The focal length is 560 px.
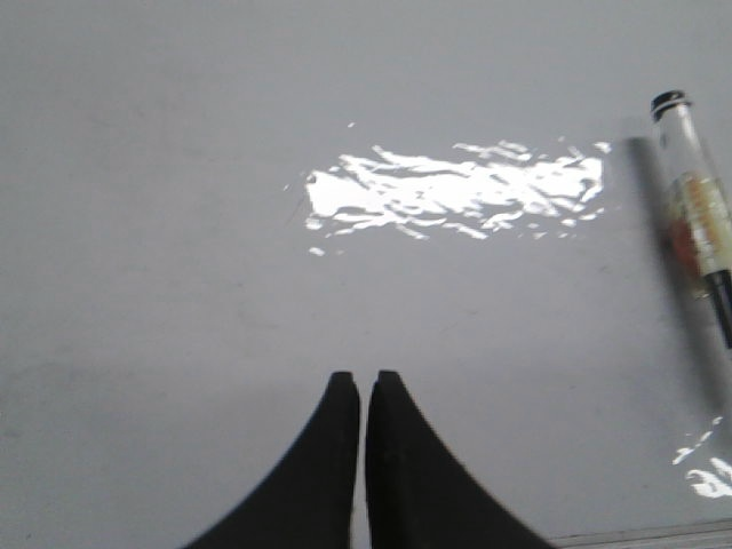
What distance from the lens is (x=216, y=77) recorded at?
240 millimetres

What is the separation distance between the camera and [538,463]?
0.650 feet

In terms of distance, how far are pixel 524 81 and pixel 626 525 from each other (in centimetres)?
18.0

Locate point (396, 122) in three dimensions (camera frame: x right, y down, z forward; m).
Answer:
(0.013, -0.055, 0.240)

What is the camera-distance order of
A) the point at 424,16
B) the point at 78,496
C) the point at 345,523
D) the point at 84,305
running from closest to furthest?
1. the point at 345,523
2. the point at 78,496
3. the point at 84,305
4. the point at 424,16

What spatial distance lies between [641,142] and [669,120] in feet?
0.045

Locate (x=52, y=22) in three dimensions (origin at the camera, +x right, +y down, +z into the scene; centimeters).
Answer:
(-13.3, -9.7, 24.1)

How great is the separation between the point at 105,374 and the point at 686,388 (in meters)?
0.209

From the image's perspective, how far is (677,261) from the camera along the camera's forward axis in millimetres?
228

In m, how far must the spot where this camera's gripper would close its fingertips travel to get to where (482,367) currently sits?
0.101

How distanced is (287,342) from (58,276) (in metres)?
0.087

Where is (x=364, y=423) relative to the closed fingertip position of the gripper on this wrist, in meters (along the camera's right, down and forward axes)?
(0.000, 0.015, 0.040)

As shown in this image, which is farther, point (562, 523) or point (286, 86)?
point (286, 86)

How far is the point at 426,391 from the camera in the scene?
0.203 metres

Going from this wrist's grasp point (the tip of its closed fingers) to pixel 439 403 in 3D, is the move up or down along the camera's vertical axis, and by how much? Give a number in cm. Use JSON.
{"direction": "down", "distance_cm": 2.1}

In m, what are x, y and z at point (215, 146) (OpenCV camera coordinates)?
(-0.061, -0.042, 0.228)

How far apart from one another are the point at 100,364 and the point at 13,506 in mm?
50

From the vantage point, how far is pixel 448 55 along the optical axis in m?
0.255

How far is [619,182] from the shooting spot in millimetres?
239

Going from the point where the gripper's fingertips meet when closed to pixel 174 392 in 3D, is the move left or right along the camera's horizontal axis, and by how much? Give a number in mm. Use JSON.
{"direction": "left", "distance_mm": 66}

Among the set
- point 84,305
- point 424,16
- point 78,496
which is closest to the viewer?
point 78,496

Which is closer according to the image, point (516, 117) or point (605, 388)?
point (605, 388)

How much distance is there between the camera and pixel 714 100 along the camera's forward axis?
0.260 metres

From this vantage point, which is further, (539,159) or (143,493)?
(539,159)

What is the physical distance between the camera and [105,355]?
7.84 inches

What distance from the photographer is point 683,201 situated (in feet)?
0.749

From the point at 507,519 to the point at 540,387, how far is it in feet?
0.484
